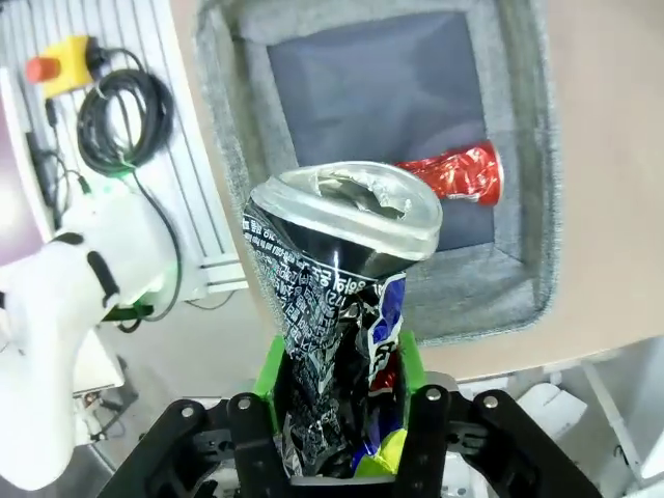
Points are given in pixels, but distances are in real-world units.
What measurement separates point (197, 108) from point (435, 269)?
263 mm

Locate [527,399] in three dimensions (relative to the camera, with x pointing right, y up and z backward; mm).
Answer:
(870, -639, -1442)

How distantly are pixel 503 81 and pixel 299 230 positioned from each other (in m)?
0.246

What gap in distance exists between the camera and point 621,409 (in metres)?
1.512

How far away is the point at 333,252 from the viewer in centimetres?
11.1

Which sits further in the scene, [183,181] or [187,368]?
[187,368]

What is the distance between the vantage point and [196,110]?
12.33 inches

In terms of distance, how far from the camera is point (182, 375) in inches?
66.02

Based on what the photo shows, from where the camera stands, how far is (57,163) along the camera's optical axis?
1.572ft

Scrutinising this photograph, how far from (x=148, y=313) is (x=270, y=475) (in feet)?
1.881

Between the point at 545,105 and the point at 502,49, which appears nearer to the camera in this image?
the point at 545,105

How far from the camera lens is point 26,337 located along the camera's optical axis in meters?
0.266

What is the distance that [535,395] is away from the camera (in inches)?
56.20

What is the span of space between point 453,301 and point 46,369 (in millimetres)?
393

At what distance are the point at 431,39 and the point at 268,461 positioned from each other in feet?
0.971

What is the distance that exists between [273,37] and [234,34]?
0.105 feet

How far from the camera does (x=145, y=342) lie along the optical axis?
1.624 m

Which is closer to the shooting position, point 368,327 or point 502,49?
point 368,327

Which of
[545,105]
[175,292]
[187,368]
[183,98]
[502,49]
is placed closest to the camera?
[545,105]

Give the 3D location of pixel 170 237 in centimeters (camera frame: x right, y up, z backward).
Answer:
(-23.0, 2.8, -50.0)

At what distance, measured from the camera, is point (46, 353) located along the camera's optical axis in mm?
280

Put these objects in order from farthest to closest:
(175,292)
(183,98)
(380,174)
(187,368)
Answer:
(187,368), (175,292), (183,98), (380,174)

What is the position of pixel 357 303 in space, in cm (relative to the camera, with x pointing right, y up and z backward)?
(0.8, -1.5, -11.9)
